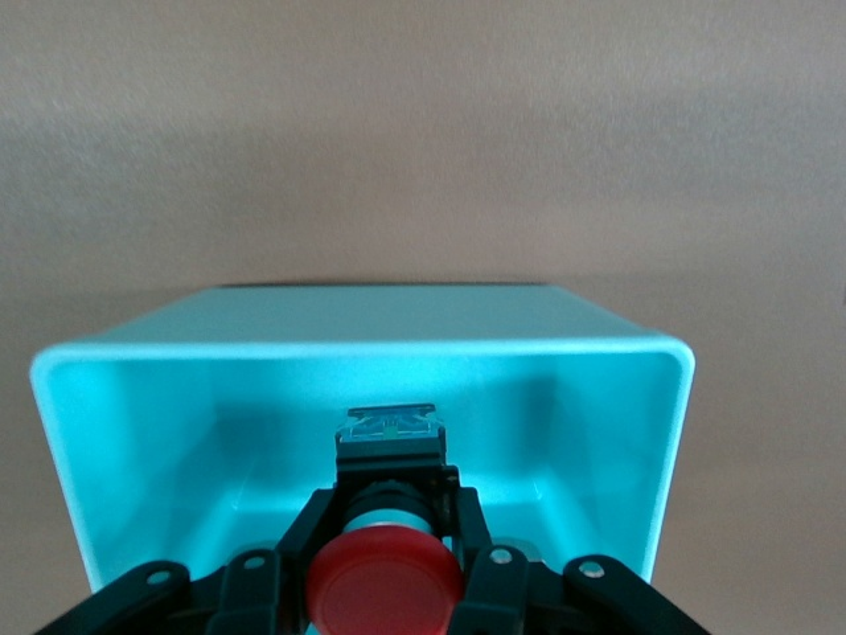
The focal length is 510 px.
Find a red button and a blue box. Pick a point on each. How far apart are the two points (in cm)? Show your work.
Red button: at (380, 581), depth ≈ 11.4 cm
Blue box: at (192, 417), depth ≈ 17.0 cm
Difference across the image ≈ 7.3 cm
Depth difference = 17.0 - 11.4 = 5.6 cm
Total distance = √(difference across the image² + depth difference²) = √(7.3² + 5.6²) = 9.2 cm
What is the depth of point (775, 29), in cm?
15.8
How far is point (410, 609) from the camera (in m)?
0.114
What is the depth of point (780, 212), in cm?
17.8
